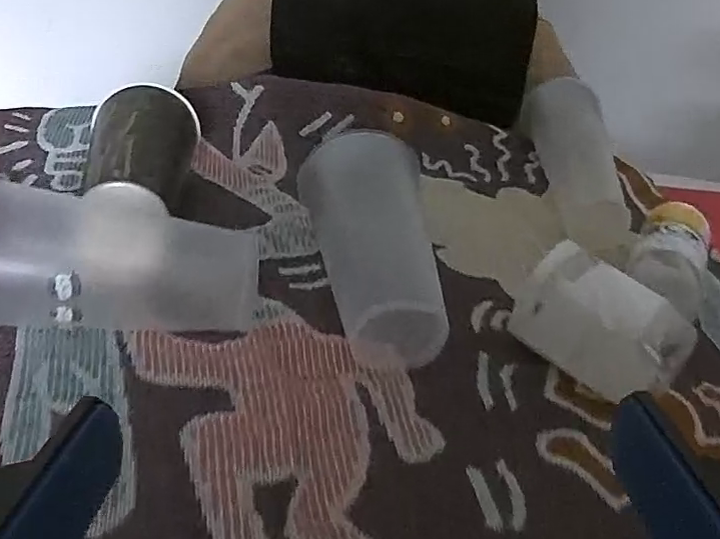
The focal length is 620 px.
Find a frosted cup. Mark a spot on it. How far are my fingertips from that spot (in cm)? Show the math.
Where the fingertips would meet: at (361, 388), depth: about 13.1 cm
Frosted cup: at (361, 180), depth: about 38.8 cm
Forward = object depth - fingertip depth = 38.8 - 13.1 = 25.7 cm
Right of the fingertips: about -0.1 cm
Down from the fingertips: about -6.5 cm
Total distance = sqrt(forward^2 + right^2 + down^2) = sqrt(25.7^2 + (-0.1)^2 + (-6.5)^2) = 26.5 cm
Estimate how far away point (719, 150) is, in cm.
110.9
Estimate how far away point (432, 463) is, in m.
0.290
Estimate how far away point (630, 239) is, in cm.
51.7
